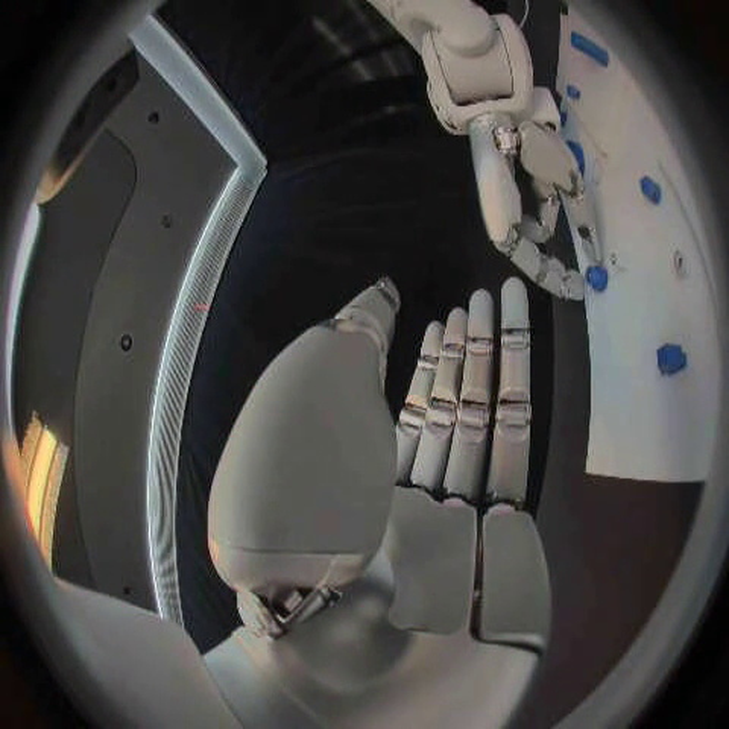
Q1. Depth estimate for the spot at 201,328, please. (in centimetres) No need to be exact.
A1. In camera coordinates, the spot at 201,328 has a depth of 96 centimetres.

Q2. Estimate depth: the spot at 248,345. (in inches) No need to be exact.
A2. Measured from the camera, the spot at 248,345 is 30 inches away.

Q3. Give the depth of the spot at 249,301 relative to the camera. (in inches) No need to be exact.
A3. The spot at 249,301 is at a depth of 33 inches.

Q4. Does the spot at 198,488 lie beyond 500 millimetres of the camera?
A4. Yes.

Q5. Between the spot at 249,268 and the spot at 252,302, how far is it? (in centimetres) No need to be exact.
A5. The spot at 252,302 and the spot at 249,268 sit about 22 centimetres from each other.

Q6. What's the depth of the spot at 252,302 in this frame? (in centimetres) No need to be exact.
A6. Looking through the camera, the spot at 252,302 is about 82 centimetres away.

